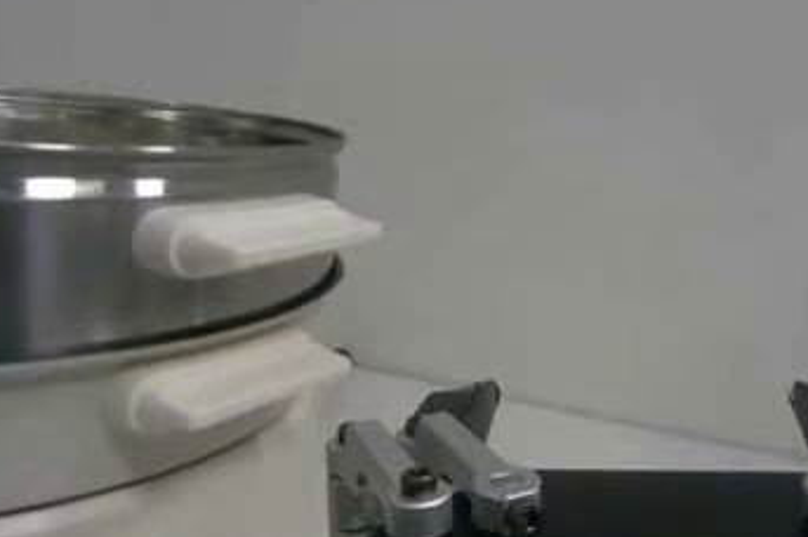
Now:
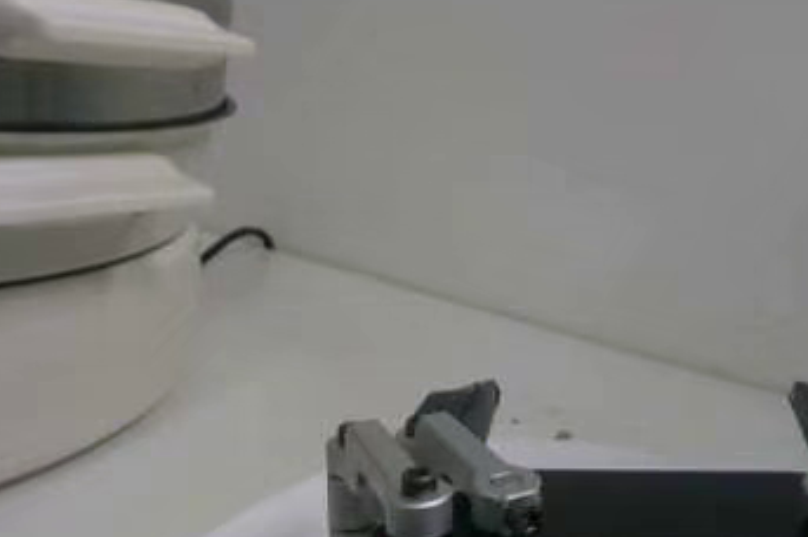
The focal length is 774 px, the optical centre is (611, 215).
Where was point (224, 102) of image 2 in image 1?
[334, 263]
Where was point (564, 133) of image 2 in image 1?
[624, 237]
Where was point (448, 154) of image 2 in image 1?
[515, 263]
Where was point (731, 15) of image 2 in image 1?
[774, 117]
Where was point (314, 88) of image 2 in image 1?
[383, 210]
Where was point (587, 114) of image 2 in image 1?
[645, 218]
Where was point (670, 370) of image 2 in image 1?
[745, 456]
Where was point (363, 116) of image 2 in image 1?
[431, 234]
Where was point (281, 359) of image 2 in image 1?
hidden
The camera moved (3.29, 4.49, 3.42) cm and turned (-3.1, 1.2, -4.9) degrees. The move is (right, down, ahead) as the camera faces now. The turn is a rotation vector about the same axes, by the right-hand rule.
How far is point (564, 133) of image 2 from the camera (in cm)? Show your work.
Same point in image 1: (624, 237)
Lens distortion: small
Corrected for the turn = (624, 237) rotated by (3.1, -1.2, 4.9) degrees = (608, 195)
Parallax in y = 195 - 133 = 62 px
Pixels from centre = 195 - 215 = -20 px
Depth = (focal length * move down - pixels from centre * move ahead) / parallax = (774 * 4.49 - (-20) * 3.42) / 62 = (3475.26 - (-68.4)) / 62 = 3543.66 / 62 = 57.2 cm
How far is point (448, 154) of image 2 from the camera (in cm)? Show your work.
Same point in image 1: (515, 263)
Lens distortion: small
Corrected for the turn = (515, 263) rotated by (3.1, -1.2, 4.9) degrees = (497, 212)
Parallax in y = 212 - 154 = 58 px
Pixels from centre = 212 - 215 = -3 px
Depth = (focal length * move down - pixels from centre * move ahead) / parallax = (774 * 4.49 - (-3) * 3.42) / 58 = (3475.26 - (-10.26)) / 58 = 3485.52 / 58 = 60.1 cm
